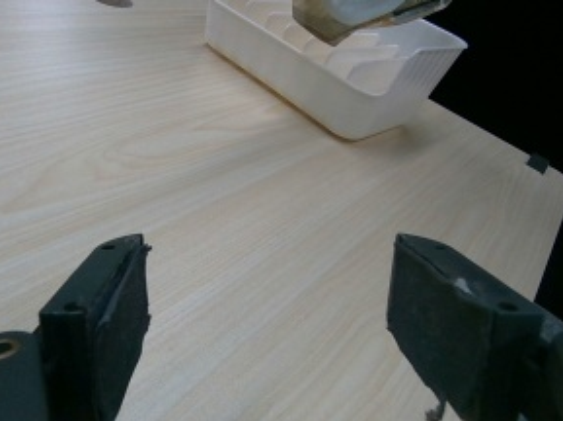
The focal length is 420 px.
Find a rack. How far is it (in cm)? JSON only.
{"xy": [349, 88], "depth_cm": 34.7}
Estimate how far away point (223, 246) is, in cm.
24.5
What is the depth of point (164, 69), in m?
0.39
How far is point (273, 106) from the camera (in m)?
0.40
